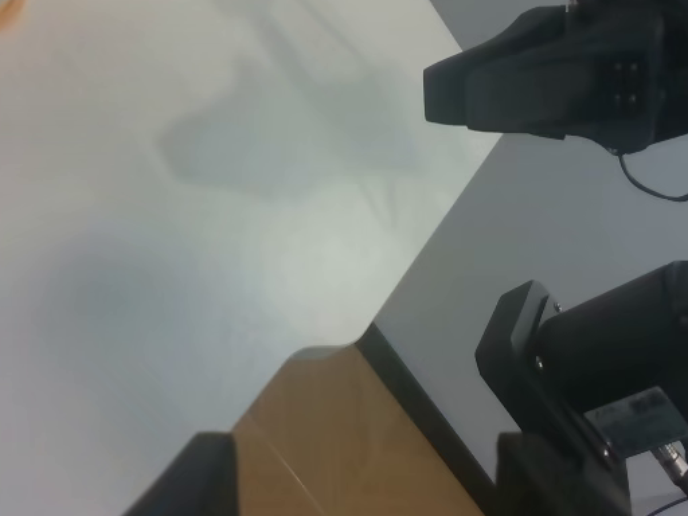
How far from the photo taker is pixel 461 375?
1196mm

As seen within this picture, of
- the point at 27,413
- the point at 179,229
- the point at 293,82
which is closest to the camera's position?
the point at 27,413

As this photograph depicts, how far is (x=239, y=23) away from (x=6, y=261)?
23.1 centimetres

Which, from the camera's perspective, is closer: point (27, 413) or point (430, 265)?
point (27, 413)

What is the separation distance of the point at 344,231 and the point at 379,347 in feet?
2.664

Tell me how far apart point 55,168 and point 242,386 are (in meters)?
0.124

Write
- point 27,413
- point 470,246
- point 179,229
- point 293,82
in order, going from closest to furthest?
point 27,413
point 179,229
point 293,82
point 470,246

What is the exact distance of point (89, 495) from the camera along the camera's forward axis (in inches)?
11.71

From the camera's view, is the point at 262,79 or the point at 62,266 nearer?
the point at 62,266

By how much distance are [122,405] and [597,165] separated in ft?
2.351

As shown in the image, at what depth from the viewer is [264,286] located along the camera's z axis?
0.407m

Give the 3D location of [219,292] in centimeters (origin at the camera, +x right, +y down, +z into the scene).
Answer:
(-5.8, 1.6, 38.3)

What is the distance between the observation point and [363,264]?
18.87 inches

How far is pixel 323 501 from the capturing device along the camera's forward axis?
1.181 meters

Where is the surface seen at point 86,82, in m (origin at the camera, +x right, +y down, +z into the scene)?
(-0.116, -0.079, 0.371)

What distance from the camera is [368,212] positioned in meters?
0.503

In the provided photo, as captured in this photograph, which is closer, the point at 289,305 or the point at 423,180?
the point at 289,305

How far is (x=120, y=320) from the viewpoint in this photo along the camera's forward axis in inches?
13.22

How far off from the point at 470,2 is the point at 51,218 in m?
0.635

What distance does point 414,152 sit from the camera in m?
0.577

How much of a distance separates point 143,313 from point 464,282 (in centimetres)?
77.0

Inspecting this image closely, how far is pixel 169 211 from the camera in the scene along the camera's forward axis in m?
0.380

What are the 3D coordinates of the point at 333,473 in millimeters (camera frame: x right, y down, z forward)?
(-15, 319, 1218)
